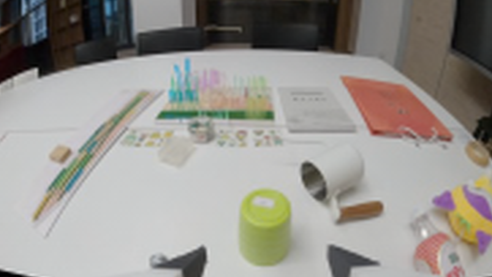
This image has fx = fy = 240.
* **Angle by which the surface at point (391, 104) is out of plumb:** 89°
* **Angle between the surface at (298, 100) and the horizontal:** 1°
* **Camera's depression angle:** 35°
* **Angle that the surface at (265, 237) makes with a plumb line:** 6°
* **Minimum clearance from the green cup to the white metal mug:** 9.2 cm
